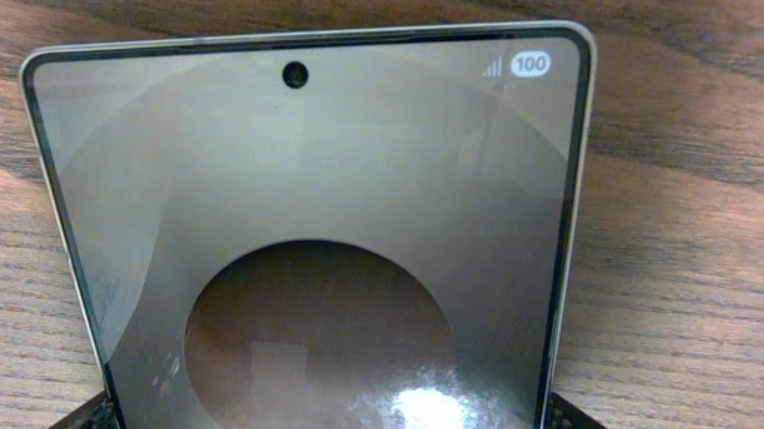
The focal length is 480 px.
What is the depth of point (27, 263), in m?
0.085
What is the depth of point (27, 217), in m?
0.082
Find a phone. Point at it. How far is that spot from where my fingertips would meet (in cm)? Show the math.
Where the fingertips would meet: pixel (338, 419), depth ≈ 9.5 cm
Phone: pixel (315, 181), depth ≈ 7.4 cm
Forward = object depth − fingertip depth = 7.4 − 9.5 = -2.1 cm
Right of the fingertips ≈ -0.3 cm
Down from the fingertips ≈ -4.4 cm
Total distance = √(forward² + right² + down²) = √((-2.1)² + (-0.3)² + (-4.4)²) = 4.9 cm
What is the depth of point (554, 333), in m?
0.083
